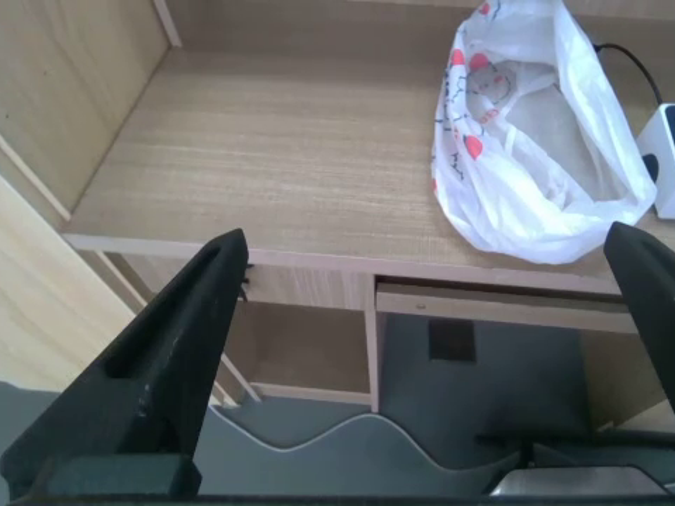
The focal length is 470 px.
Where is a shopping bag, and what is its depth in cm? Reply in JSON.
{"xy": [522, 141], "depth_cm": 52.9}
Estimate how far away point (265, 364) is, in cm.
98.8
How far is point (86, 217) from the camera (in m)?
0.472
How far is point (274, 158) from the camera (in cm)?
52.0
